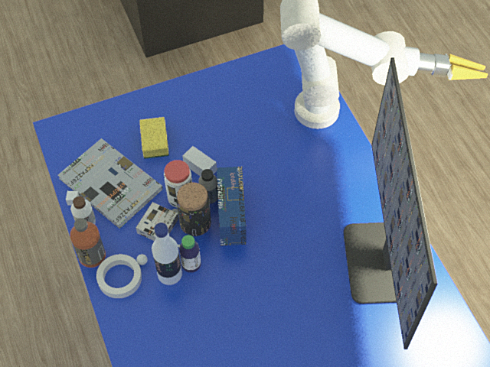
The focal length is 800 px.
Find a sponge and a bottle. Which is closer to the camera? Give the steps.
Sponge: pixel (154, 138), depth ~ 214.4 cm
Bottle: pixel (190, 254), depth ~ 189.9 cm
Depths: 189.9 < 214.4
Answer: bottle
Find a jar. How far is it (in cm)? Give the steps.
Location: (194, 209)
Opposite edges: (177, 211), (209, 207)
Size in pixels = sqrt((209 - 177)**2 + (211 - 207)**2) = 32 px
Real size ~ 7.8 cm
Distance from the camera = focal length * real size / size in pixels = 800 * 7.8 / 32 = 195.0 cm
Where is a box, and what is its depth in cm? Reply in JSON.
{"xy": [155, 217], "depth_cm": 202.4}
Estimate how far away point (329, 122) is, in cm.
219.3
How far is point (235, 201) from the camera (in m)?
1.970
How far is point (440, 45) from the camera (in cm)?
337.4
